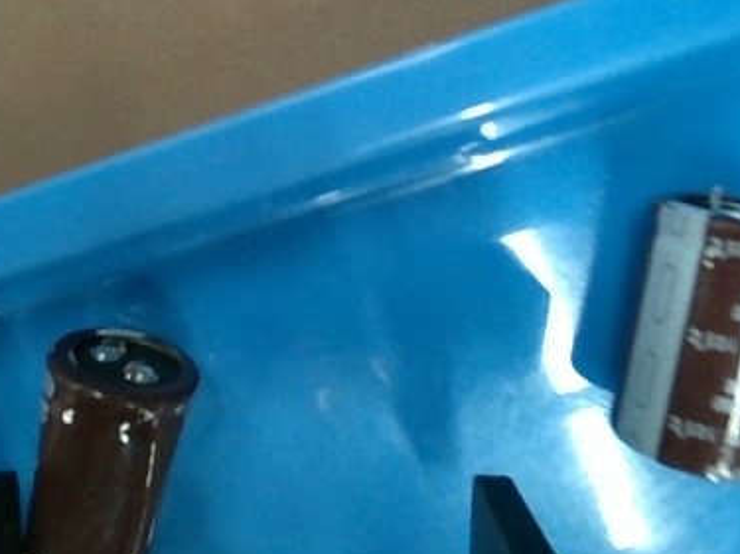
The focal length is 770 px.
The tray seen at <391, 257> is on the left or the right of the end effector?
right
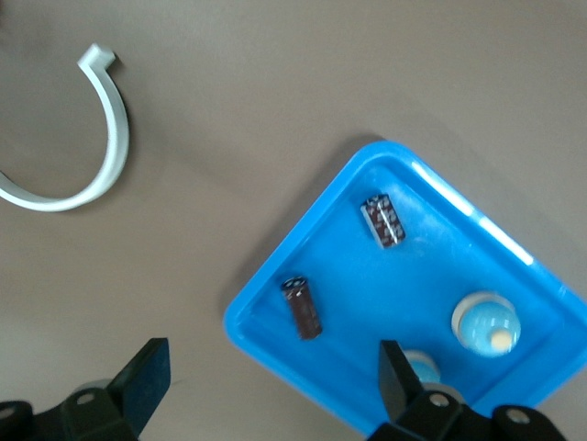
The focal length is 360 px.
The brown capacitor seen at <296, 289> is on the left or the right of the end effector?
right
